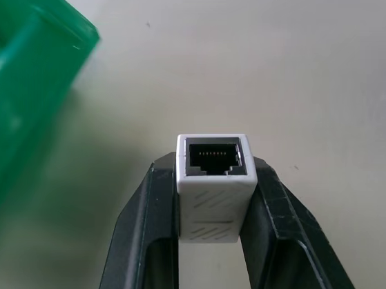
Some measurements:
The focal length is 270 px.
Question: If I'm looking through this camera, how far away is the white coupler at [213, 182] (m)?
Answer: The camera is 0.069 m from the white coupler at [213, 182].

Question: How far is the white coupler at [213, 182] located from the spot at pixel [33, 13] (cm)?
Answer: My estimate is 8.9 cm.

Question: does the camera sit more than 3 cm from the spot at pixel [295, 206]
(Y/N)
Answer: Y.

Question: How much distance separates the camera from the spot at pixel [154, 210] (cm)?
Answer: Approximately 6.2 cm.

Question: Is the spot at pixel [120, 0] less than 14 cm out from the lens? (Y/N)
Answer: N.

